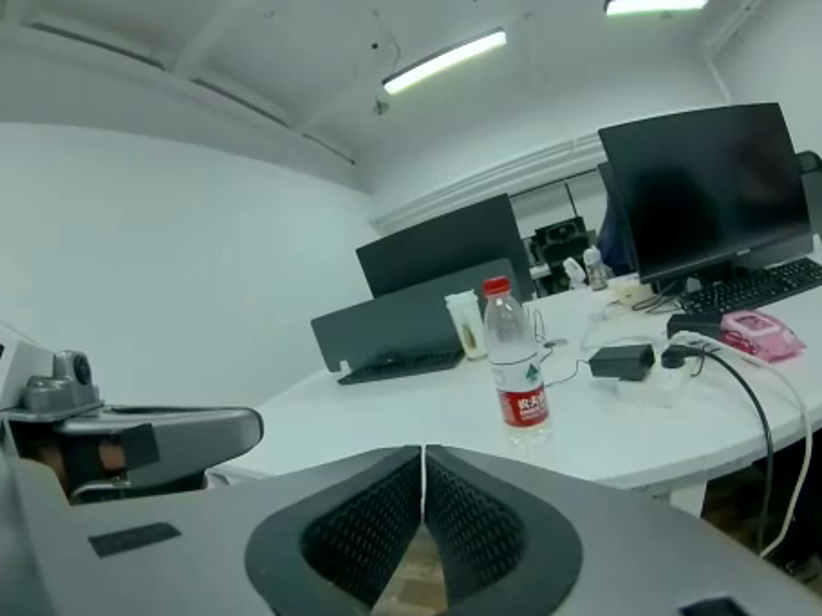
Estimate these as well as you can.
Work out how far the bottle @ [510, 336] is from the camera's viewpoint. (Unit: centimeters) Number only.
32.0
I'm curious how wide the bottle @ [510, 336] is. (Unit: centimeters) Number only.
5.5
